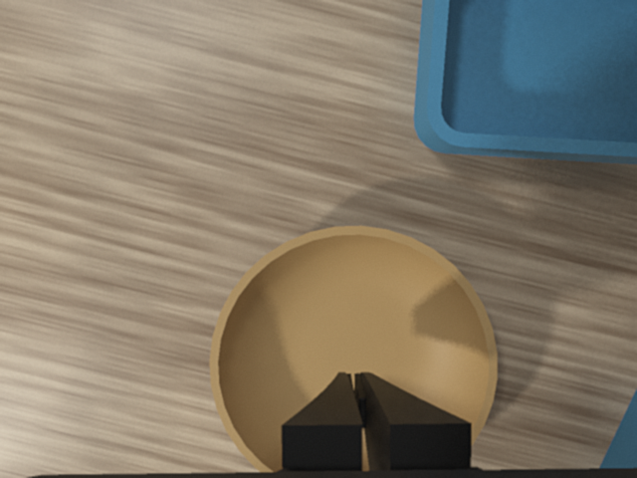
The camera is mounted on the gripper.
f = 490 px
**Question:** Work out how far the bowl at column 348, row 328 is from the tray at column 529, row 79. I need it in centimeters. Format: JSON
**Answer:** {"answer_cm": 11.4}

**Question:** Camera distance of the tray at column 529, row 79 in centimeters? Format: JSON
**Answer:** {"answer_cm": 17.9}

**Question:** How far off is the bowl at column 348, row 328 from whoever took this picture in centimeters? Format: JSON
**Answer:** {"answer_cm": 18.8}

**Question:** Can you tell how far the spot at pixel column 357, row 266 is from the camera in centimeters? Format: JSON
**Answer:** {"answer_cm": 18.3}

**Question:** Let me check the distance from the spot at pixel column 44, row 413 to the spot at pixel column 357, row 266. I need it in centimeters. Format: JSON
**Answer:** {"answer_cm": 14.0}

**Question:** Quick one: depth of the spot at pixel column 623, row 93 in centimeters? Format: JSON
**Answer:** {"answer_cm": 17.9}

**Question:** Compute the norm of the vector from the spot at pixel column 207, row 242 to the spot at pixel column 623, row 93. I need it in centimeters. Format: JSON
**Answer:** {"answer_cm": 16.5}

